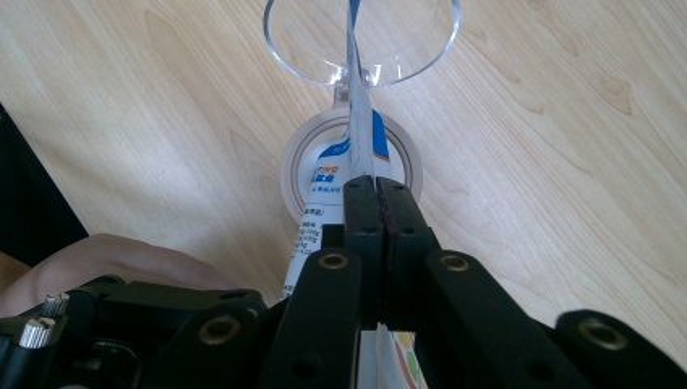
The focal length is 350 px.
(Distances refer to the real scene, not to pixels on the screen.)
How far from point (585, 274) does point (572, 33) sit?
207 millimetres

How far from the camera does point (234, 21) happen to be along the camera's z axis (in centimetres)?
29.6

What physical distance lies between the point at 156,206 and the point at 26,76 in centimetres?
15.3

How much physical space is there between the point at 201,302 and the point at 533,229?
0.264m

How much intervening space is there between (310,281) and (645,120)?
1.185 ft

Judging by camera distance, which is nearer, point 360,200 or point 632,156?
point 360,200

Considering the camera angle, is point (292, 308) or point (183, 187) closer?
point (292, 308)

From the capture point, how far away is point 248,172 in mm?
285

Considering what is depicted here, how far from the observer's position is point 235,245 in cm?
28.0

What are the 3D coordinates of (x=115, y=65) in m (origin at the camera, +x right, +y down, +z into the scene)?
(-0.188, -0.107, 0.290)

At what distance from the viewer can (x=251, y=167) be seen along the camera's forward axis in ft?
0.938

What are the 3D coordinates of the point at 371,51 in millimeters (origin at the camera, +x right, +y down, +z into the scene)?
(24, -121, 297)

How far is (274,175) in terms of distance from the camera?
0.286 m

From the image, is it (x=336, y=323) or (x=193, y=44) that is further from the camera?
(x=193, y=44)

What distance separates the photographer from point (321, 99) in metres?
0.292

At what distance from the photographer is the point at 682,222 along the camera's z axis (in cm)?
29.4

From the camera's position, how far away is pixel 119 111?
0.287 metres
